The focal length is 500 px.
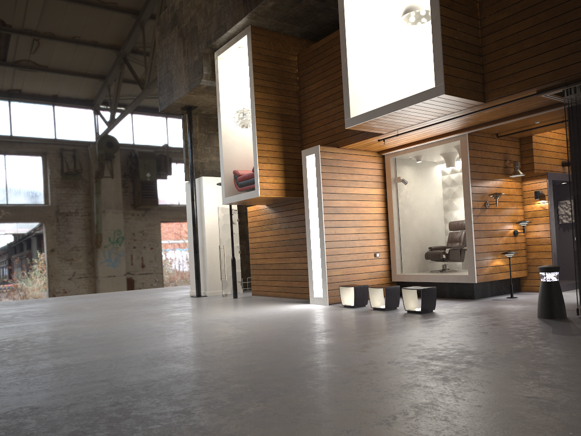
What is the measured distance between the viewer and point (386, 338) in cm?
583

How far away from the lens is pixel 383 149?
33.8 feet

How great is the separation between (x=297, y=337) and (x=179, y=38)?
9350mm

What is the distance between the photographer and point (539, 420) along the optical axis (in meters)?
2.92

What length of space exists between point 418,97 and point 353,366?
4.29 meters

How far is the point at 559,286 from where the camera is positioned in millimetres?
6606

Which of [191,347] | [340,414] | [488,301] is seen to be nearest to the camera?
[340,414]

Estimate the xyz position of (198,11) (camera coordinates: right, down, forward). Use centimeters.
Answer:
(-213, -535, 1162)

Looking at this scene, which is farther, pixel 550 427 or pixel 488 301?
pixel 488 301

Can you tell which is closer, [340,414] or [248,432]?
[248,432]

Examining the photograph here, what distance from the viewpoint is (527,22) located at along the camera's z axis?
6752 mm

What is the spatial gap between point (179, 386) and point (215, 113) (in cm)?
1119

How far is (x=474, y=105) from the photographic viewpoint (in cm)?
742

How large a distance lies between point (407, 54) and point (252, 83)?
3.11m

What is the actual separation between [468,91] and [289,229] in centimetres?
531

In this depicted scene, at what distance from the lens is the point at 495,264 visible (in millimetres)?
9352

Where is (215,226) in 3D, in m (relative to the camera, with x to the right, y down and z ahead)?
(-2.04, -0.44, 13.61)

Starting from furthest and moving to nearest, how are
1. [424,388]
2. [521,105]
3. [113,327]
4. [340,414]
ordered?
[113,327], [521,105], [424,388], [340,414]

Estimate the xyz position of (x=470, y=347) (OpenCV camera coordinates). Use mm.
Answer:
(1807, 1049, 5041)

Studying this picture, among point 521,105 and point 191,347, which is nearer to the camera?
point 191,347

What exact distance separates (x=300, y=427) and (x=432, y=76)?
7.67 m

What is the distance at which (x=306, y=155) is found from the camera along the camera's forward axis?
9999 mm

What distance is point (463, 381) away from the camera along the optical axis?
3835 mm
